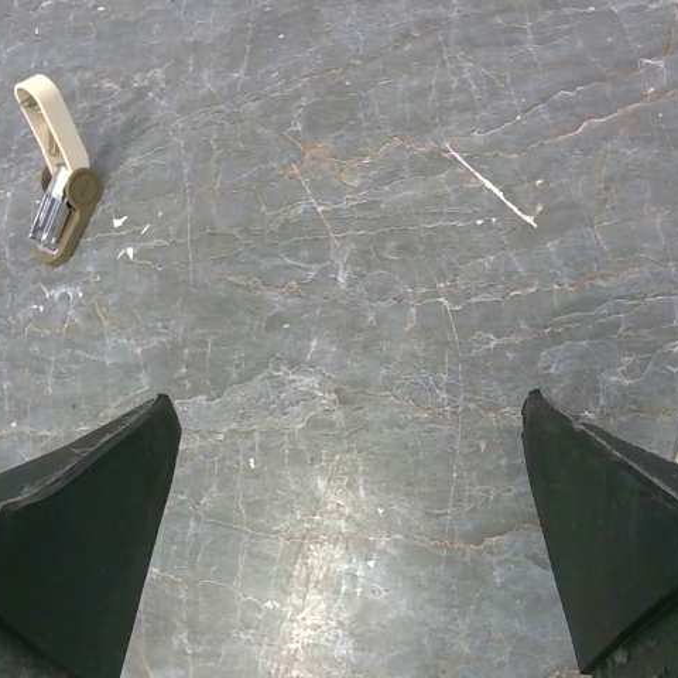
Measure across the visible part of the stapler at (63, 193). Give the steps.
Real size: about 10.4 cm
Edges: (53, 82), (70, 256)
Apparent size = sqrt((70 - 53)^2 + (256 - 82)^2) = 175 px
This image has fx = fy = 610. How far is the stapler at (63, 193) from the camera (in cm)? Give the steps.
Depth = focal length * real size / apparent size = 610 * 10.4 / 175 = 36.3 cm
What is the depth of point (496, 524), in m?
0.27
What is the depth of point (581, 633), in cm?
11.4
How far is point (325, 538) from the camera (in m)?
0.29
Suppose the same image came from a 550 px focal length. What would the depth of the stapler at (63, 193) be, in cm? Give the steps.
Depth = focal length * real size / apparent size = 550 * 10.4 / 175 = 32.7 cm
